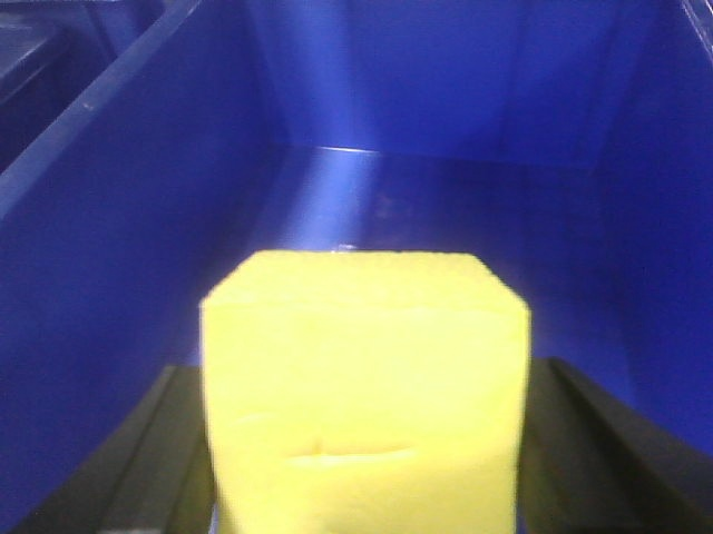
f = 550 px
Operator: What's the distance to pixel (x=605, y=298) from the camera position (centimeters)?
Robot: 40.3 centimeters.
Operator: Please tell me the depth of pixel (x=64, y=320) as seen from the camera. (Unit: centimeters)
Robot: 27.4 centimeters.
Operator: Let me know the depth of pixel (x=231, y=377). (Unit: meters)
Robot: 0.084 meters.
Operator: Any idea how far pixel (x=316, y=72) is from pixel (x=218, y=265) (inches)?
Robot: 7.6 inches.
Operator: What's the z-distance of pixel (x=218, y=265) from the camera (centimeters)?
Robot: 42.9 centimeters.
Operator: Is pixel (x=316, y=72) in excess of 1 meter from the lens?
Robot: No.
